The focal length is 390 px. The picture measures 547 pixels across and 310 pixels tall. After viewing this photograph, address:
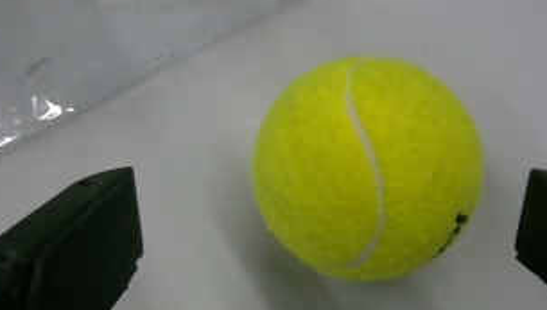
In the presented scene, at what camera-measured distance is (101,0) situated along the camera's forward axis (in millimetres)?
200

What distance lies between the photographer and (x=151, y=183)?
0.16 metres

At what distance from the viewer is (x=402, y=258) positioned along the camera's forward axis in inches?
3.72

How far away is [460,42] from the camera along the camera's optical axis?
0.563ft

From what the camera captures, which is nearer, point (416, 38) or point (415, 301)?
point (415, 301)

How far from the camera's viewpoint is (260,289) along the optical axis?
13.9 centimetres

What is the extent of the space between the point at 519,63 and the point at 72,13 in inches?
8.34

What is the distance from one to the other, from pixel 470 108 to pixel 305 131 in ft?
0.32

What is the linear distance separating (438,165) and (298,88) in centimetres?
4.1

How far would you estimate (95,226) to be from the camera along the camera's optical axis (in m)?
0.07

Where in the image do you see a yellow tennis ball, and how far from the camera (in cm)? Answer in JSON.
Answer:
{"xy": [370, 165], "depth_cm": 8.8}

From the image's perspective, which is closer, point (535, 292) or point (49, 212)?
point (49, 212)

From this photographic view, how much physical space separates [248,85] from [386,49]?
64mm

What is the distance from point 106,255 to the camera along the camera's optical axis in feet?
0.23

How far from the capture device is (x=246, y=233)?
0.15 meters

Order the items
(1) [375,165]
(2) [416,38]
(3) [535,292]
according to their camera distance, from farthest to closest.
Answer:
(2) [416,38] > (3) [535,292] > (1) [375,165]

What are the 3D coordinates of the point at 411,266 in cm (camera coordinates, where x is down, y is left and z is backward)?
(2.9, -3.6, -9.8)

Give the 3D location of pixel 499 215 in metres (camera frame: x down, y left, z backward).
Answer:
(0.023, -0.084, -0.140)
